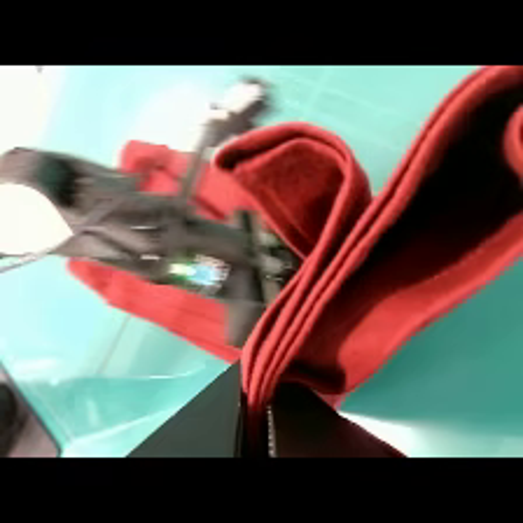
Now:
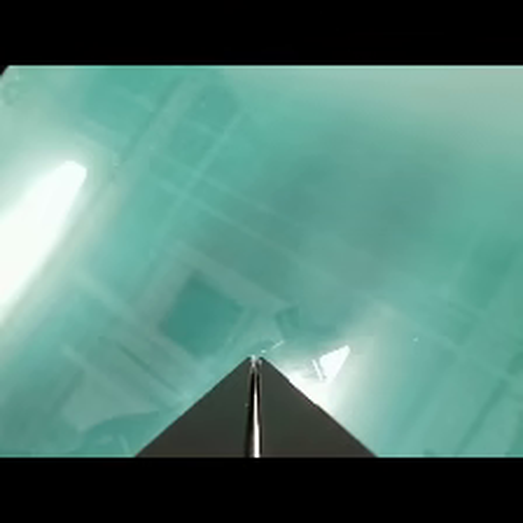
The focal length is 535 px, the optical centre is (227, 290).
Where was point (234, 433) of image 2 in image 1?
on the gripper
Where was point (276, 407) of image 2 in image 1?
on the gripper
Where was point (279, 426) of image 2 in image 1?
on the gripper
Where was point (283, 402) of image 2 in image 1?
on the gripper
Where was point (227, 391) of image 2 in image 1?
on the gripper
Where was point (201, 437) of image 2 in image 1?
on the gripper
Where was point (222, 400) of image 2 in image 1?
on the gripper
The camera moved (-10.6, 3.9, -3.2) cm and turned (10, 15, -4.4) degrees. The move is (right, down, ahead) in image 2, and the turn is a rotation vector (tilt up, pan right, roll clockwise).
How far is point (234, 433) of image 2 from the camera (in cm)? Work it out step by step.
Same point in image 1: it moves with the camera, so can't triangulate
Estimated depth ≈ 11.6 cm
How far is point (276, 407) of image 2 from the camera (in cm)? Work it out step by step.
Same point in image 1: it moves with the camera, so can't triangulate
Estimated depth ≈ 13.1 cm
